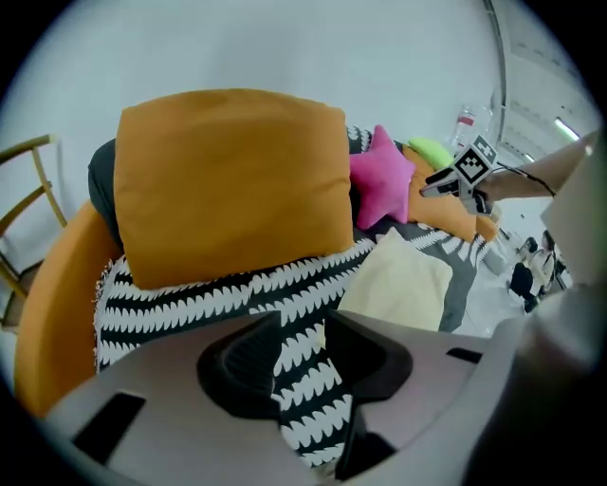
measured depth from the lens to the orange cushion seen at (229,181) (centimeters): 20
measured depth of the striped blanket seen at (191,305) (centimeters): 21
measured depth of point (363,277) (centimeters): 31
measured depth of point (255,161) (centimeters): 21
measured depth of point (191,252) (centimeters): 20
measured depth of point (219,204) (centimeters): 20
